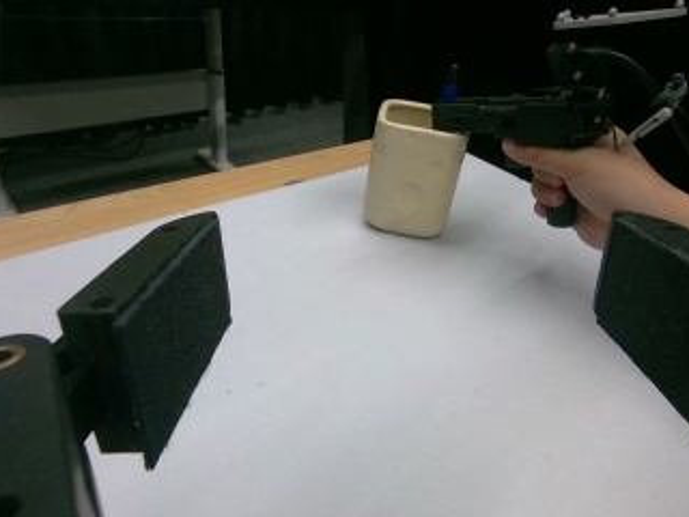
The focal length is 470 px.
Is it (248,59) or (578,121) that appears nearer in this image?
(578,121)

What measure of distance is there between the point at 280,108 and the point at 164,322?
8.418 ft

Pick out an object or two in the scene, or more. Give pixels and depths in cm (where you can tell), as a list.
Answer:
- pen (451,76)
- cup (412,171): 40.6 cm

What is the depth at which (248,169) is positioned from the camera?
1.895 ft

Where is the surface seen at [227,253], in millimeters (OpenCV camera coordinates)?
(-98, -4, 403)

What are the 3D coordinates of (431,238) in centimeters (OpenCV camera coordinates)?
(8.6, -2.0, 45.1)

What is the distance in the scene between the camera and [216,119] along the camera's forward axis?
181.4 centimetres

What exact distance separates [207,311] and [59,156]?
7.277ft

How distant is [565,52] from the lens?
31.3cm

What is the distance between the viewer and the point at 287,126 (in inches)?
95.35

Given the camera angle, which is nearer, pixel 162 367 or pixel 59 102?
pixel 162 367

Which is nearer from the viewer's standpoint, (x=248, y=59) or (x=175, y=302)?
(x=175, y=302)

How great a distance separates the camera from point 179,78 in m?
1.723

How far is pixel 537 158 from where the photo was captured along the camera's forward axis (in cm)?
35.1

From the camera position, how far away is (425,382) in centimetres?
30.3

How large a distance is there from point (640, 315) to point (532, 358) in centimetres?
26.2

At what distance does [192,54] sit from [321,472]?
2.174 meters

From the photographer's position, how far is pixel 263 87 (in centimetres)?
236.7
